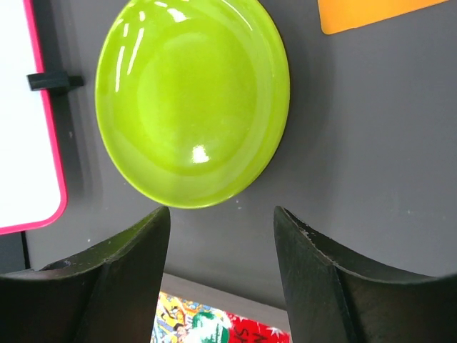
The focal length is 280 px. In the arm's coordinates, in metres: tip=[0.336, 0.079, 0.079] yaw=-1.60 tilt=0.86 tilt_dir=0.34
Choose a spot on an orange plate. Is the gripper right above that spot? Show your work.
Orange plate: at (340, 14)
Going straight down, the gripper lands at: (255, 194)
Gap right in the image ≈ 0.055 m
Gap up in the image ≈ 0.117 m
Image right, in the arm's axes = (cos(yaw), sin(yaw)) = (cos(-1.60), sin(-1.60)) = (-0.029, -1.000)
Image up, in the arm's axes = (-sin(yaw), cos(yaw)) = (1.000, -0.029)
Move = gap right · image right + gap up · image up = 0.055 · (-0.029, -1.000) + 0.117 · (1.000, -0.029) = (0.115, -0.058) m
New position = tip + move = (0.336, 0.079) + (0.115, -0.058) = (0.451, 0.021) m
Distance to move = √(0.115² + (-0.058)²) = 0.129 m
Lined up (within 0.02 m)? 0.129 ≥ 0.02, so no
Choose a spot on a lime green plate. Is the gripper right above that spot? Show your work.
Lime green plate: at (193, 85)
Going straight down, the gripper lands at: (255, 194)
Gap right in the image ≈ -0.042 m
Gap up in the image ≈ 0.079 m
Image right, in the arm's axes = (cos(yaw), sin(yaw)) = (cos(-1.60), sin(-1.60)) = (-0.029, -1.000)
Image up, in the arm's axes = (-sin(yaw), cos(yaw)) = (1.000, -0.029)
Move = gap right · image right + gap up · image up = -0.042 · (-0.029, -1.000) + 0.079 · (1.000, -0.029) = (0.080, 0.040) m
New position = tip + move = (0.336, 0.079) + (0.080, 0.040) = (0.416, 0.119) m
Distance to move = √(0.080² + 0.040²) = 0.089 m
Lined up (within 0.02 m)? 0.089 ≥ 0.02, so no
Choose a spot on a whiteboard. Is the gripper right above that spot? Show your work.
Whiteboard: at (32, 184)
Going straight down, the gripper lands at: (255, 194)
Gap right in the image ≈ -0.188 m
Gap up in the image ≈ 0.003 m
Image right, in the arm's axes = (cos(yaw), sin(yaw)) = (cos(-1.60), sin(-1.60)) = (-0.029, -1.000)
Image up, in the arm's axes = (-sin(yaw), cos(yaw)) = (1.000, -0.029)
Move = gap right · image right + gap up · image up = -0.188 · (-0.029, -1.000) + 0.003 · (1.000, -0.029) = (0.008, 0.188) m
New position = tip + move = (0.336, 0.079) + (0.008, 0.188) = (0.344, 0.267) m
Distance to move = √(0.008² + 0.188²) = 0.188 m
Lined up (within 0.02 m)? 0.188 ≥ 0.02, so no
